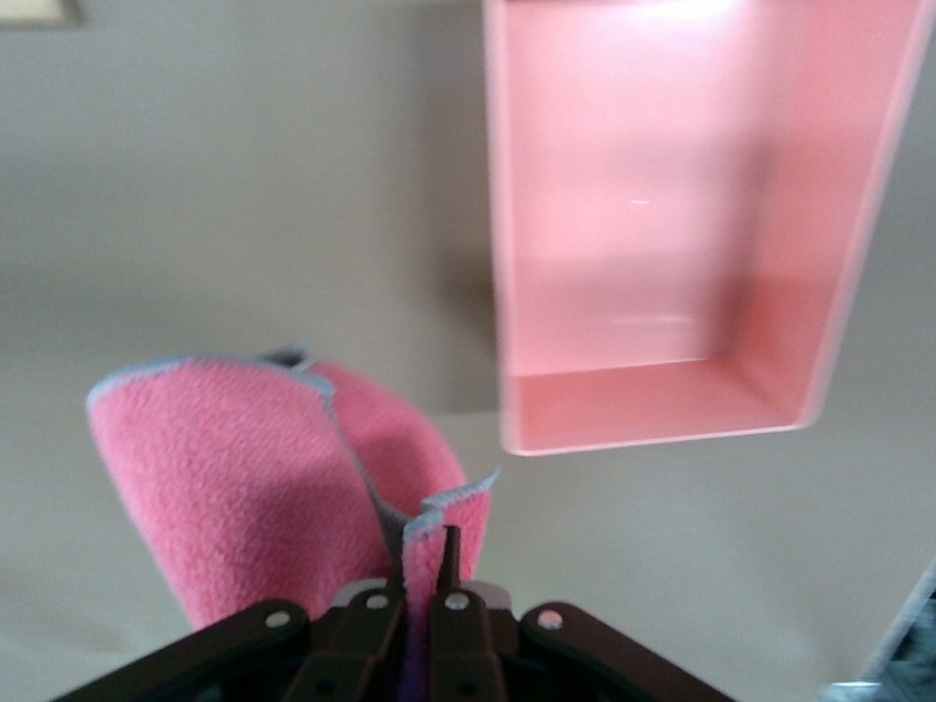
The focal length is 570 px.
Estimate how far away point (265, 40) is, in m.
0.38
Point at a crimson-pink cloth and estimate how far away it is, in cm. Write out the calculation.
Position in the image: (271, 478)
Endpoints: (117, 490), (488, 497)
Size in pixels = sqrt((488 - 117)^2 + (497 - 490)^2) = 371 px
Physical size ≈ 10.1 cm
Distance = focal length * physical size / size in pixels = 570 * 10.1 / 371 = 15.5 cm
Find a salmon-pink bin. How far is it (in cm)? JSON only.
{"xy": [693, 149], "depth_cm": 43.3}
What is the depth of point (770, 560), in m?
0.67
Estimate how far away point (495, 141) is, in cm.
42.0
